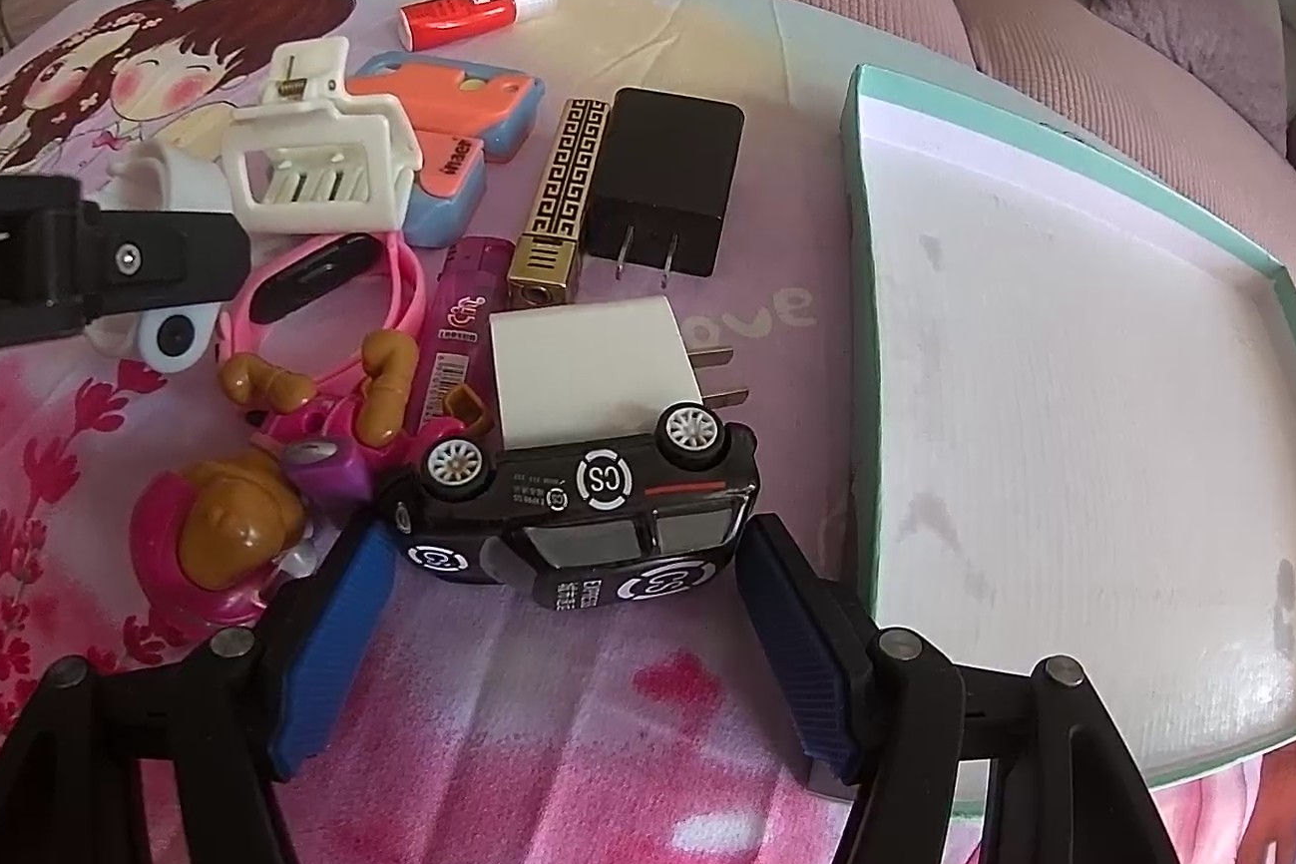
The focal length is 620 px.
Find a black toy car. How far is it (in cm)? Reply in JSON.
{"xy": [578, 525], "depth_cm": 10.1}
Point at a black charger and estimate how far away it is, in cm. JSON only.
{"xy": [666, 160], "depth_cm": 16.5}
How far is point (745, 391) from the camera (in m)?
0.151
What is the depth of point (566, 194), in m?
0.168
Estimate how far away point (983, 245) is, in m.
0.177
